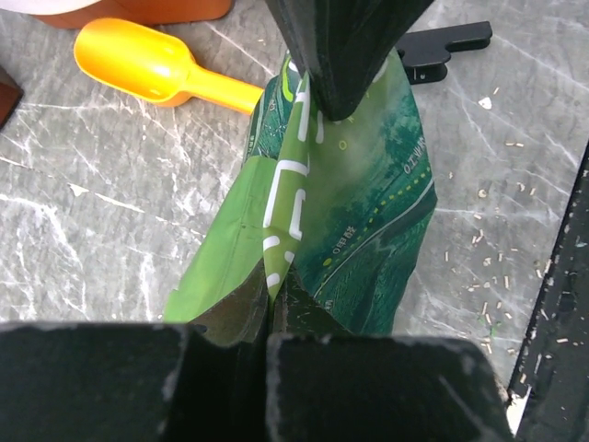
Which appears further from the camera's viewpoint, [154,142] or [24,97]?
[24,97]

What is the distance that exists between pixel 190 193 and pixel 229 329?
0.890 ft

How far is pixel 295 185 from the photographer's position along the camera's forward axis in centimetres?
11.1

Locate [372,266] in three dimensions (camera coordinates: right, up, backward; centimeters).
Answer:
(4.0, -2.2, -18.5)

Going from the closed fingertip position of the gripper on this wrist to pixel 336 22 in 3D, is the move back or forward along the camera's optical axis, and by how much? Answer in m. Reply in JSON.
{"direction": "back", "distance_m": 0.055}

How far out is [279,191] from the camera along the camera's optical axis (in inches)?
4.34

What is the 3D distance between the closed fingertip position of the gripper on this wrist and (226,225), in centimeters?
4.9

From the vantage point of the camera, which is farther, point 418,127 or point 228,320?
point 418,127

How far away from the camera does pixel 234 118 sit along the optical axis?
33.0cm

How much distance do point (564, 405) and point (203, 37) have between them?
420 mm

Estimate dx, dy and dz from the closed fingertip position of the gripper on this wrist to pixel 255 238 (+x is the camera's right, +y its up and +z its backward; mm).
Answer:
(-12, 10, -24)

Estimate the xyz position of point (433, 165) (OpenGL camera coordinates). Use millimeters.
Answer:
(109, 45, -279)

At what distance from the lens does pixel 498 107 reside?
0.892 feet

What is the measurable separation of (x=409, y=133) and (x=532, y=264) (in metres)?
0.165

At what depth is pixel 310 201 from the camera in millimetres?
133

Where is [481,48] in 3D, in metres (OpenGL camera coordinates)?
(0.148, 0.137, -0.280)

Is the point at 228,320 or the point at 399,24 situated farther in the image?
the point at 399,24

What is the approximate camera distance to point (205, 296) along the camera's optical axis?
17.8 centimetres

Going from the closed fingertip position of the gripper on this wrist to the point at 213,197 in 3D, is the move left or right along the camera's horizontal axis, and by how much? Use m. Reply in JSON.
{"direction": "left", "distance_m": 0.067}

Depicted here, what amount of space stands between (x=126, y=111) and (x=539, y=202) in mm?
376

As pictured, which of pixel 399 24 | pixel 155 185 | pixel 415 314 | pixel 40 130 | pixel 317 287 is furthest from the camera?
pixel 40 130

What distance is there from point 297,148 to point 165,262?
25.4 centimetres

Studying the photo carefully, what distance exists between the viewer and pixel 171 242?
0.331 metres

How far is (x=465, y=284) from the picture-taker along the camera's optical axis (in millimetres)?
262

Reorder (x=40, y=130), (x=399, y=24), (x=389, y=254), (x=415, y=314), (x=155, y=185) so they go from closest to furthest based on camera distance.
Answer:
(x=399, y=24) → (x=389, y=254) → (x=415, y=314) → (x=155, y=185) → (x=40, y=130)

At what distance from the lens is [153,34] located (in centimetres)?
30.9

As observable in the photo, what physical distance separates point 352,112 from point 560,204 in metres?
0.208
